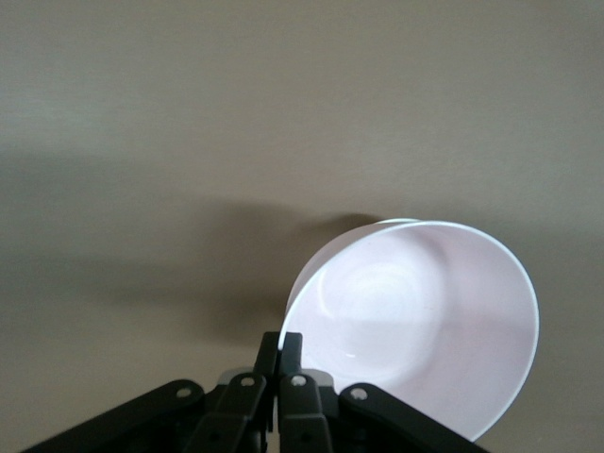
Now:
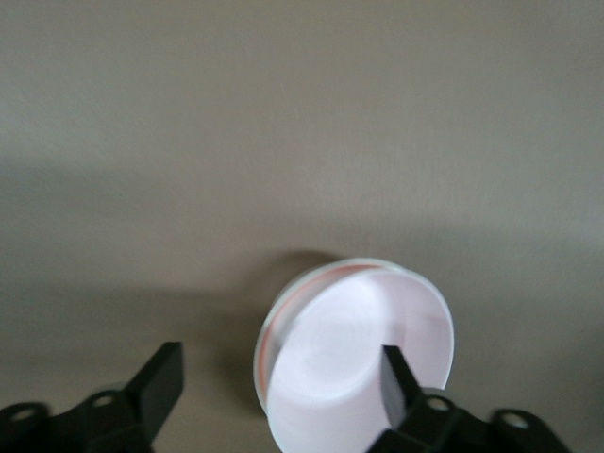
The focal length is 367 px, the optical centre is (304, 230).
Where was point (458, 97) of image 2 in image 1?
[480, 85]
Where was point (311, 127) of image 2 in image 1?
[356, 115]
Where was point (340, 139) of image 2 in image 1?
[379, 124]
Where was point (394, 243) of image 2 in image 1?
[423, 210]
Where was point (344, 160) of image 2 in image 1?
[383, 142]
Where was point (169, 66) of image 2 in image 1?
[244, 70]
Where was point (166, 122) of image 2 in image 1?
[243, 114]
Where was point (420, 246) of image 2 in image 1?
[446, 212]
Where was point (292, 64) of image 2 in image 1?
[340, 64]
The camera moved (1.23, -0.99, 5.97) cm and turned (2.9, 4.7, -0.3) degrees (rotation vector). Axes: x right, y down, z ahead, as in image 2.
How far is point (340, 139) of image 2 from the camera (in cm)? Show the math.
In image 1: (379, 124)
Lens distortion: small
Without the rotation = (379, 124) rotated by (-2.9, -4.7, 0.3) degrees = (348, 145)
Parallax in x = 348 - 340 = 8 px, too small to triangulate
Depth by eye ~ 23.4 cm
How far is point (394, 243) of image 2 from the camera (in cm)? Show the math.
In image 1: (423, 210)
Lens distortion: small
Without the rotation = (423, 210) rotated by (-2.9, -4.7, 0.3) degrees = (390, 229)
Parallax in y = 229 - 243 = -14 px
Pixels from centre = 229 - 230 = -1 px
Depth = (focal length * move down - pixels from centre * move ahead) / parallax = (367 * (-0.99) - (-1) * 5.97) / (-14) = (-363.33 - (-5.97)) / (-14) = -357.36 / (-14) = 25.5 cm
